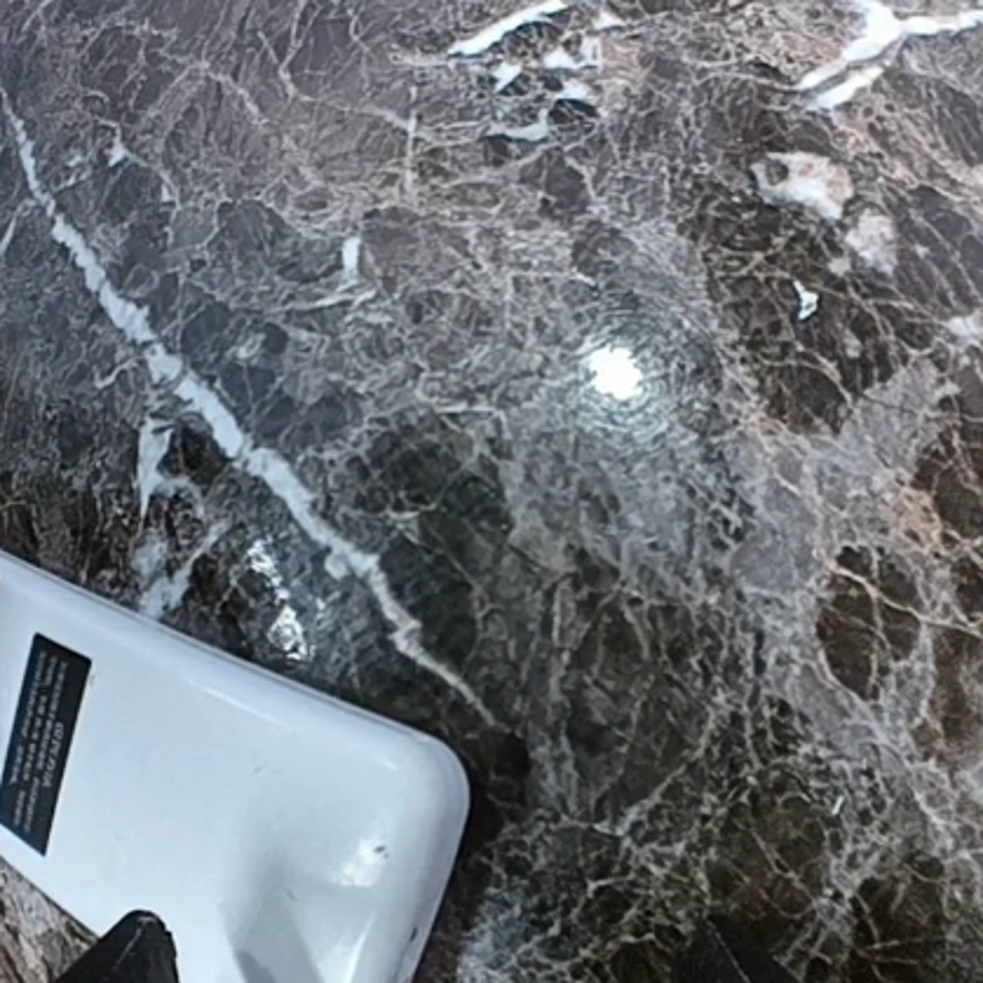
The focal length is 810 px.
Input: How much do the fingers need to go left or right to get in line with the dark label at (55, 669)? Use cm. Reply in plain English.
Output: Estimate: 6.6 cm to the left.
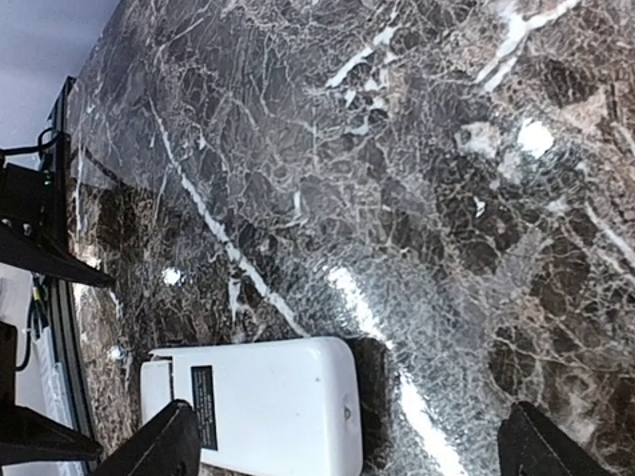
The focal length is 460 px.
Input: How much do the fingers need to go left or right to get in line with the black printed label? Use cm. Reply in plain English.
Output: Estimate: 6.5 cm to the left.
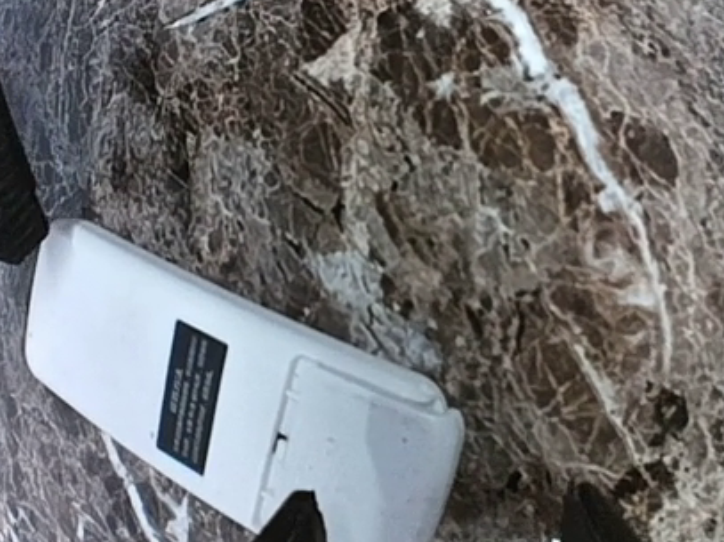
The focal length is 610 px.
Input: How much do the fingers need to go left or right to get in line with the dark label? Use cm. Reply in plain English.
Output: Estimate: 5.8 cm to the left.
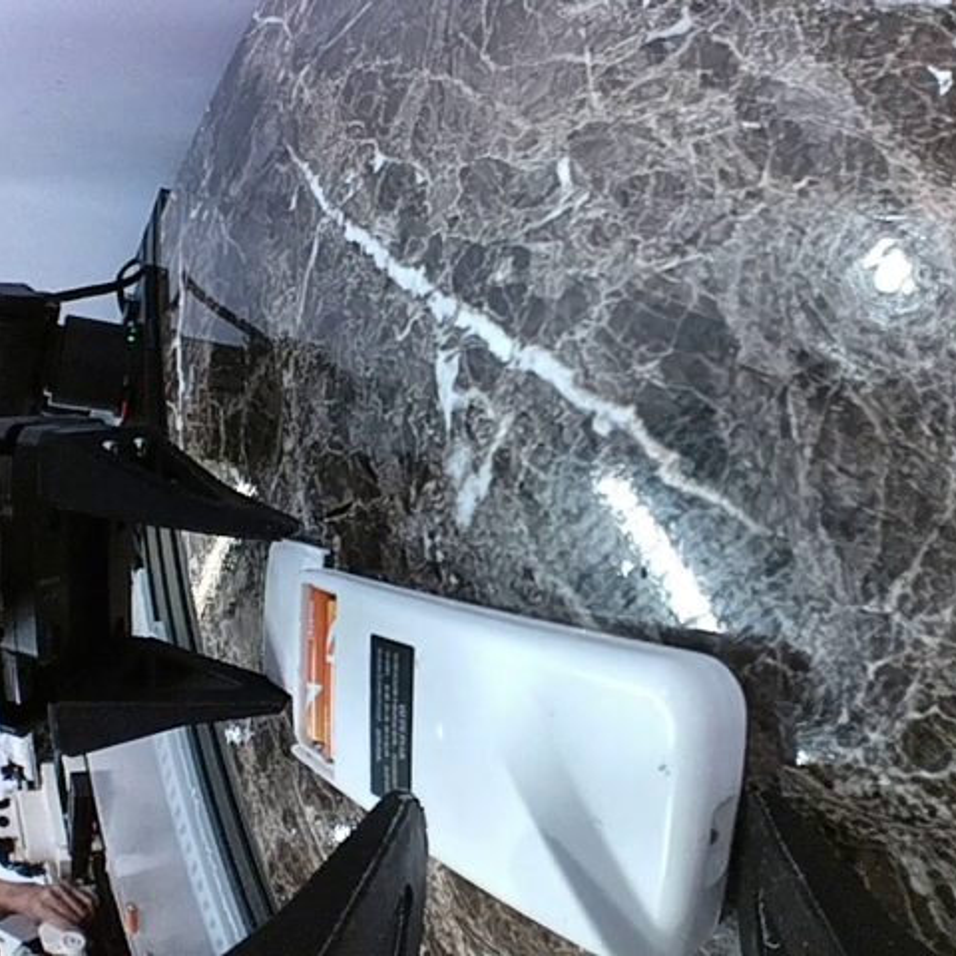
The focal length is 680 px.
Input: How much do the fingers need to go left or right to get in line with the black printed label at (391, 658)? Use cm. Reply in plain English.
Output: Estimate: 4.0 cm to the left.
